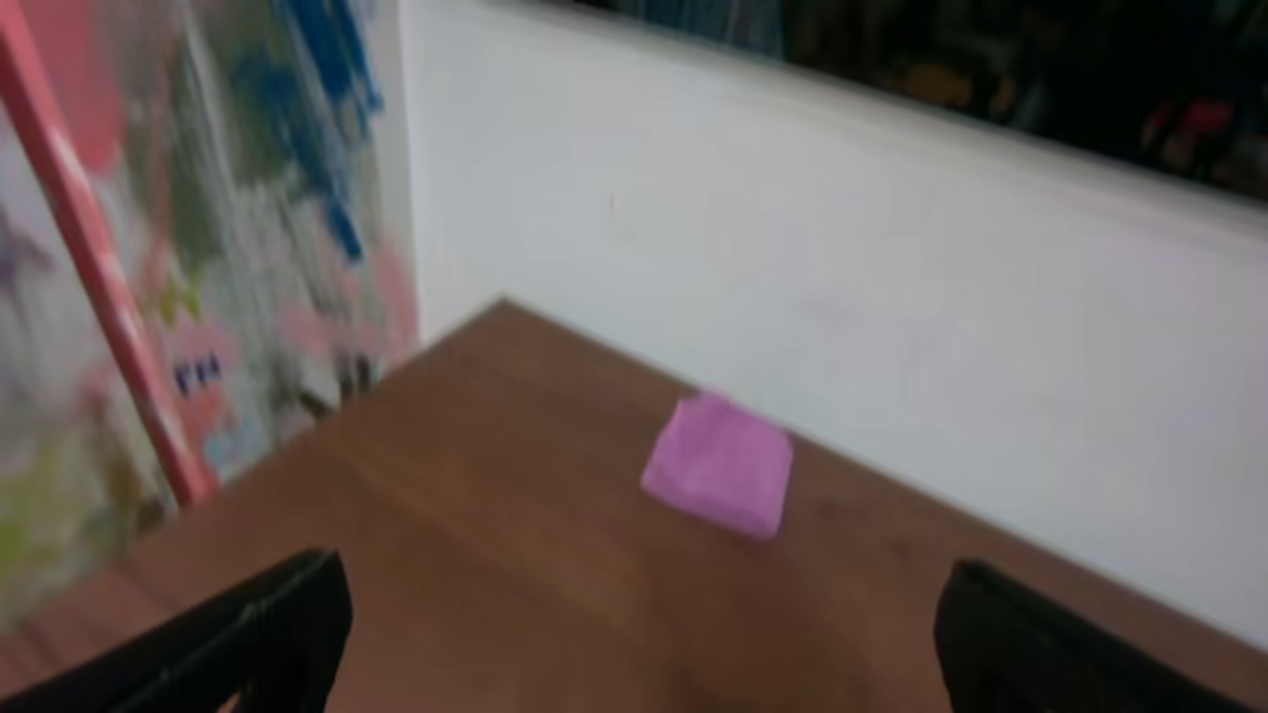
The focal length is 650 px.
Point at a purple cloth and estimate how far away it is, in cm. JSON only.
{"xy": [720, 464], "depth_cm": 71.6}
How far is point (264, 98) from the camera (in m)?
0.75
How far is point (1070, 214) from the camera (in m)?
0.60
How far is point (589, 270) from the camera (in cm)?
90.4
